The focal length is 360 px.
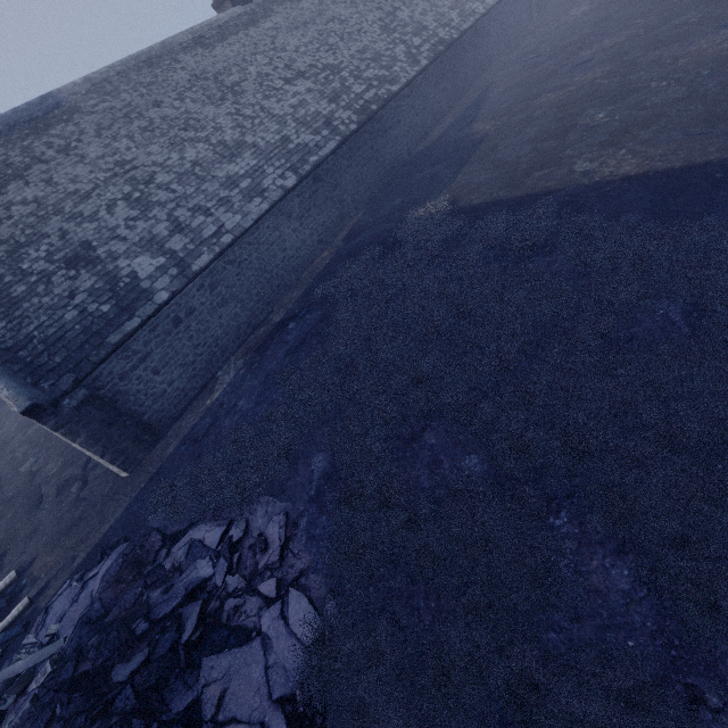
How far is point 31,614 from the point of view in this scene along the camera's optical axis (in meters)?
8.65

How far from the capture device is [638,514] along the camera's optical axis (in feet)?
15.6

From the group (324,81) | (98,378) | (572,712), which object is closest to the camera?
(572,712)

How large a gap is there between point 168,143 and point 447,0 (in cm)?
2200

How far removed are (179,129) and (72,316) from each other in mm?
8673

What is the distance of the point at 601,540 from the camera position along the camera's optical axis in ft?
15.1

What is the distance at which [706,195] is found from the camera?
8.23m

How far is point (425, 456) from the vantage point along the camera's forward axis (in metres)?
6.86

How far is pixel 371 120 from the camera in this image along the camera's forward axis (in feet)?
56.9

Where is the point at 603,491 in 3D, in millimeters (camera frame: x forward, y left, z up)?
(4887, -3215, -1718)

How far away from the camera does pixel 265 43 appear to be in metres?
17.8

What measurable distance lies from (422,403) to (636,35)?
22080 millimetres

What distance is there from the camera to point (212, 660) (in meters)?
5.64

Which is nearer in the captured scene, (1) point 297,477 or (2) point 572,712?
(2) point 572,712

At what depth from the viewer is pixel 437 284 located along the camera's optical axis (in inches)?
403

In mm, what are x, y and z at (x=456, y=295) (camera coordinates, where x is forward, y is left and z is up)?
(9664, -2461, 1827)

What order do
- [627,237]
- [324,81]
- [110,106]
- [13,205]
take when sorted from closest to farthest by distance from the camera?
[627,237]
[13,205]
[110,106]
[324,81]

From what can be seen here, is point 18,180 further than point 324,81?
No

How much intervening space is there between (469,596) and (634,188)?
35.0ft

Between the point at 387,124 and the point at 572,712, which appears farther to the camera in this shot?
the point at 387,124

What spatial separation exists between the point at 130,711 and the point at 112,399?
7.63m

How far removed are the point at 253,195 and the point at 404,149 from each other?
10.0m

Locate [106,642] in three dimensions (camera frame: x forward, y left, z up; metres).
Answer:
(6.30, 4.46, -4.82)
